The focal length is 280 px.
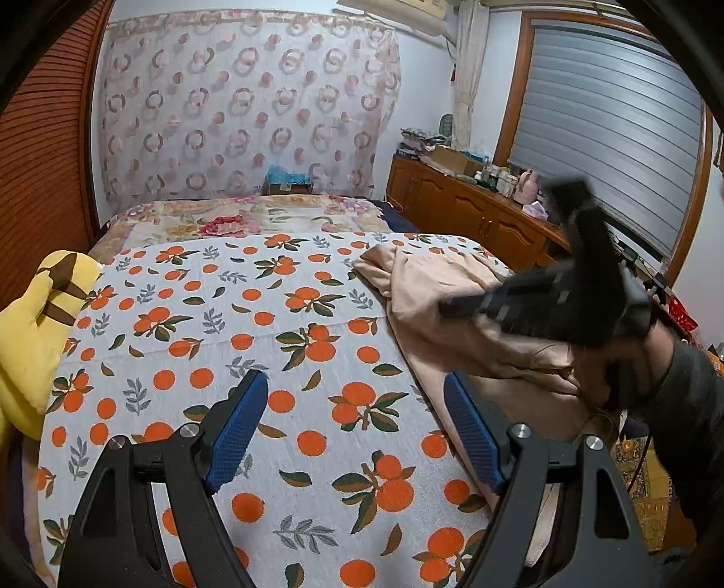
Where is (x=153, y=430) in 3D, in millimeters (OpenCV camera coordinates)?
(-143, 89, 145)

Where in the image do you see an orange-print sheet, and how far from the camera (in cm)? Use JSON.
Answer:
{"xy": [272, 344], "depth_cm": 23.4}

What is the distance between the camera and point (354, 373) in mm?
228

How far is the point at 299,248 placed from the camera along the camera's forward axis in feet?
1.227

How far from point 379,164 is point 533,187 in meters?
1.245

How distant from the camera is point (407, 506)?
144mm

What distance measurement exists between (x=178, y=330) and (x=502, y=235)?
153.1cm

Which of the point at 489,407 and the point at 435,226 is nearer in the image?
the point at 489,407

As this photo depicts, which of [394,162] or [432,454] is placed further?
[394,162]

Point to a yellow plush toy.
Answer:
(32, 326)

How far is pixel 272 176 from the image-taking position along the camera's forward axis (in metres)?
1.783

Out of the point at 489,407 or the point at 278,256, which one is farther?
the point at 278,256

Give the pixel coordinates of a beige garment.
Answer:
(435, 290)

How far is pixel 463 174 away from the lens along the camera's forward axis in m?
1.606

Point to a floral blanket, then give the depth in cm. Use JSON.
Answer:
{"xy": [245, 217], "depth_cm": 106.1}

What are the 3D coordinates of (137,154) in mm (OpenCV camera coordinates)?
(-1496, -1033, 1265)

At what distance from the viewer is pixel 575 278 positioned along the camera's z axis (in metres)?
0.111

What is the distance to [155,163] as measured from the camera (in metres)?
1.379

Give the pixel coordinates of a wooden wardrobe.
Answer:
(41, 149)

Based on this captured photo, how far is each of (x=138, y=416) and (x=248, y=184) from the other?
6.567ft

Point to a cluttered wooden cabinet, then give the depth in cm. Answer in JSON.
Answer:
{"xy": [475, 204], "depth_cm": 147.8}

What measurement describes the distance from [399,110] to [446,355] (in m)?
2.299

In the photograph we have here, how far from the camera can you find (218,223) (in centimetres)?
98.9
